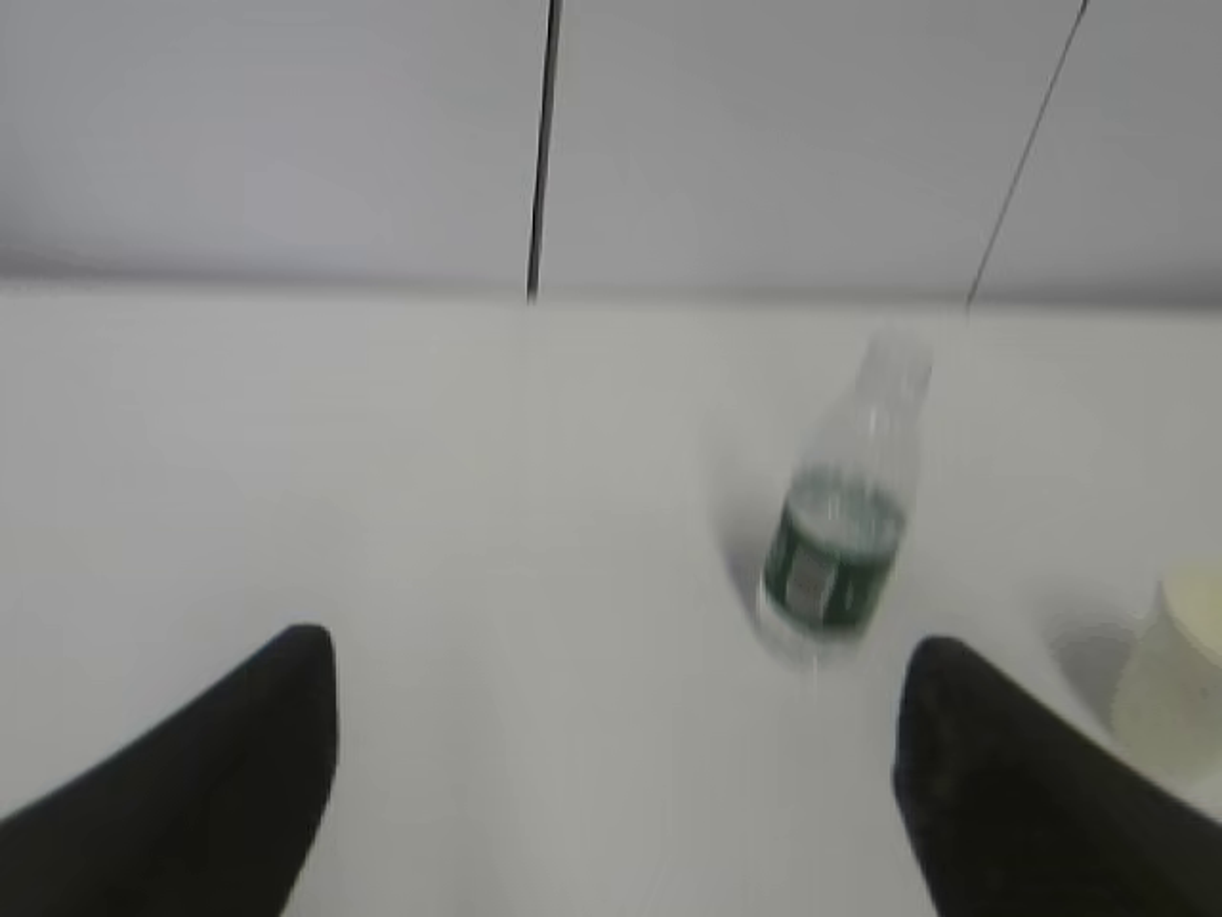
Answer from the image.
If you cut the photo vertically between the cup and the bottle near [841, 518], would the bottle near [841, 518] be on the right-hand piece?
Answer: no
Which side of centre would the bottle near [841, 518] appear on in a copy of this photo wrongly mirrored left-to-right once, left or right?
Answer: left
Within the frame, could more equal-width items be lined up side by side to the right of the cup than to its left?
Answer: no
